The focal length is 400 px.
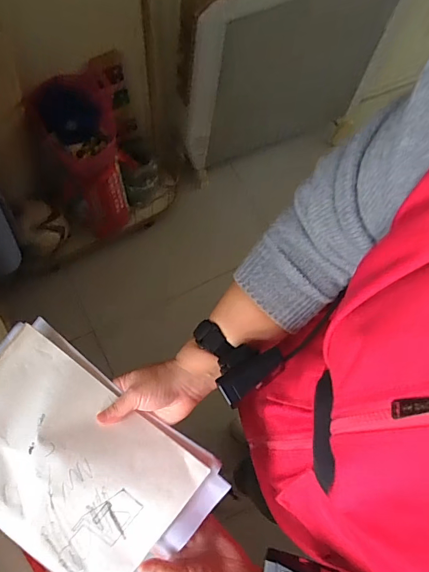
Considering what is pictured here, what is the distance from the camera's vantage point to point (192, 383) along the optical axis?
0.411m

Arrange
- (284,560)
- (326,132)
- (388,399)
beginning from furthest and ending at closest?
1. (326,132)
2. (284,560)
3. (388,399)

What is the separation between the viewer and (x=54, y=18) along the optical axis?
121.3cm

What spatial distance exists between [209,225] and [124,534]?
1439mm

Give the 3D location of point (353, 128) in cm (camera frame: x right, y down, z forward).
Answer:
(52.2, -57.0, 188.0)

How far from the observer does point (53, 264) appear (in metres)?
1.429

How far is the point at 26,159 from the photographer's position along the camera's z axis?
1.194 metres

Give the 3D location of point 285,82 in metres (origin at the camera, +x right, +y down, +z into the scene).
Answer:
(0.209, -0.631, 1.583)

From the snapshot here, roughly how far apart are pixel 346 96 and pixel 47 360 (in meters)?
1.648

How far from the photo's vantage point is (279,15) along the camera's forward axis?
1346 mm

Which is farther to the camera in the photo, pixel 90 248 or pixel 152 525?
pixel 90 248

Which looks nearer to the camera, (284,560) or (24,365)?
(284,560)

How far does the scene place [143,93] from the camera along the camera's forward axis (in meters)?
1.421

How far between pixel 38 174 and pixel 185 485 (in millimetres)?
1125

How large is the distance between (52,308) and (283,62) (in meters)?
1.090

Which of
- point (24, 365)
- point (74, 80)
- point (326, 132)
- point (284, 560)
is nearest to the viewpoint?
point (284, 560)

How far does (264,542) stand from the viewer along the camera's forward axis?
1028 mm

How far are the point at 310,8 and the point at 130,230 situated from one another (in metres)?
0.810

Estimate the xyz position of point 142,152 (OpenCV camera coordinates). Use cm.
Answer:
(-27.6, -43.1, 152.6)

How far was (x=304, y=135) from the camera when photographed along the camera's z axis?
1813 millimetres

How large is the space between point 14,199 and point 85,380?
1.037 m

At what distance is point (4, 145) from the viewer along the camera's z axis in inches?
45.06

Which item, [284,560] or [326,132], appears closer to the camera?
[284,560]
